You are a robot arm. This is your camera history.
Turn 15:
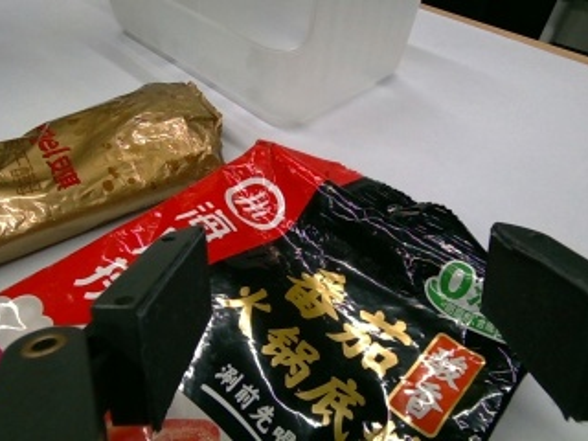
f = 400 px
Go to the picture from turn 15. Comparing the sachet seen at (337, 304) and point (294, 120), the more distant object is point (294, 120).
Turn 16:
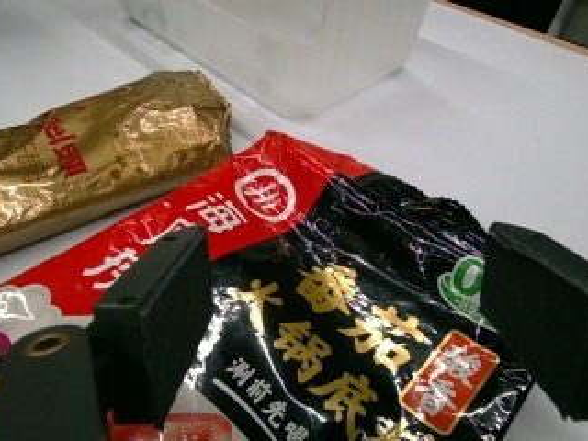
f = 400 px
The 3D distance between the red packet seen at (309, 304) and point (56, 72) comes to 256 millimeters.
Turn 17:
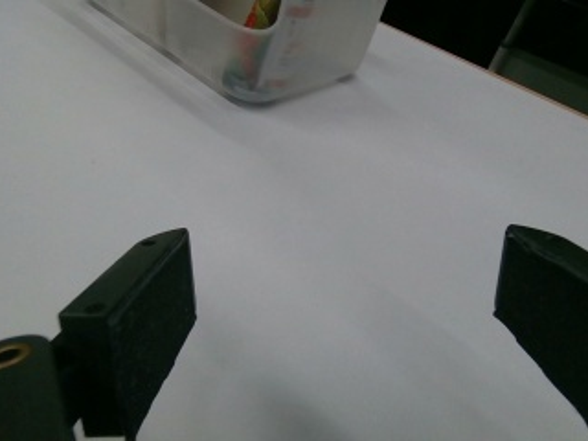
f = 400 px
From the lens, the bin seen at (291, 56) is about 244 millimeters away.
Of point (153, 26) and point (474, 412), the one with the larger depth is point (153, 26).
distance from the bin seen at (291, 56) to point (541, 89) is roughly 1621 millimeters
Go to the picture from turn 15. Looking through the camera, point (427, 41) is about 357 millimeters away.
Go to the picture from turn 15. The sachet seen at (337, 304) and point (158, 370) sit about 84 millimeters from each other.
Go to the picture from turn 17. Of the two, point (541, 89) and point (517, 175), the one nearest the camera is point (517, 175).
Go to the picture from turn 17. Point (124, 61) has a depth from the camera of 277 millimeters.
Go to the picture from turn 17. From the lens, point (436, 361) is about 154 millimeters away.
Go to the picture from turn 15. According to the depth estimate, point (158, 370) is 70 millimeters from the camera.
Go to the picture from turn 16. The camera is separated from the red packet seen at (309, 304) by 136 millimeters.
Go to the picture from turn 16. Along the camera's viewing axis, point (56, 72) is 280 millimeters out.
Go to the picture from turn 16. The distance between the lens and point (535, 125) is 261 millimeters.
